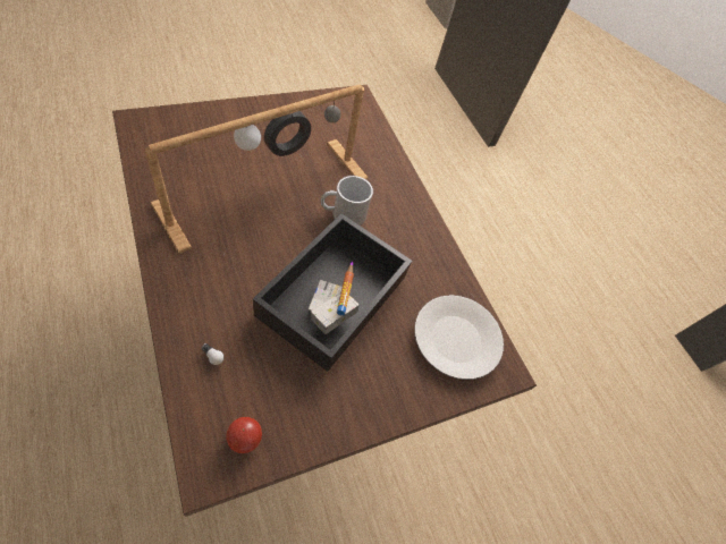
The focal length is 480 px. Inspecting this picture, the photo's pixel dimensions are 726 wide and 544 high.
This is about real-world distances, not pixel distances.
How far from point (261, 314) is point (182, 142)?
37.4 cm

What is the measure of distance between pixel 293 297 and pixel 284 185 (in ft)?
1.095

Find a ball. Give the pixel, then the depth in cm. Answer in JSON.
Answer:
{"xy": [247, 137], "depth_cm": 101.8}

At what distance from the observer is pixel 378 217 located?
1.239 meters

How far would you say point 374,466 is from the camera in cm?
155.4

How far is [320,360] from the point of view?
97.6 centimetres

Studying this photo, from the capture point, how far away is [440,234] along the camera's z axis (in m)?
1.242

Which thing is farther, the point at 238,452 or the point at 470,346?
the point at 470,346

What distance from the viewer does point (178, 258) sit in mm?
1079

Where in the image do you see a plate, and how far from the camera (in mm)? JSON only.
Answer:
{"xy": [458, 337], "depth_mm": 1082}

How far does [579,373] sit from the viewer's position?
1860 mm

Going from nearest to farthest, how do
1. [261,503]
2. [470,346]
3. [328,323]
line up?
[328,323] < [470,346] < [261,503]

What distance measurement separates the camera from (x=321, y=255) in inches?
44.97

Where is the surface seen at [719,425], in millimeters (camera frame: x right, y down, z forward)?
(1355, 584, 1837)

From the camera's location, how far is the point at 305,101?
1.059 meters

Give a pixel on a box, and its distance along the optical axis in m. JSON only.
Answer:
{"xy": [330, 315], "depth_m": 0.992}

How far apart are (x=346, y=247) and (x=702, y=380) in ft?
5.480

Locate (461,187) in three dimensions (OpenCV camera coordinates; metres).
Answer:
(0.467, -0.402, 2.304)

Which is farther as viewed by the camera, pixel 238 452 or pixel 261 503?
pixel 261 503

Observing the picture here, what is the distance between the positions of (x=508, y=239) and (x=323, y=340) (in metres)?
1.395
